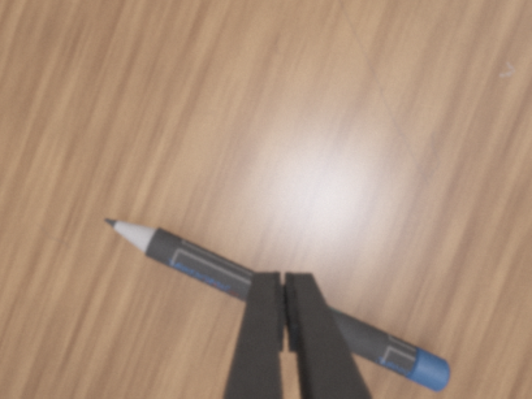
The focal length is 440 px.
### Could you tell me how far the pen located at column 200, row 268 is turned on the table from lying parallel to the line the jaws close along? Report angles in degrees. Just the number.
23

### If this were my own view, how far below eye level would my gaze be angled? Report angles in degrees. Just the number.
85

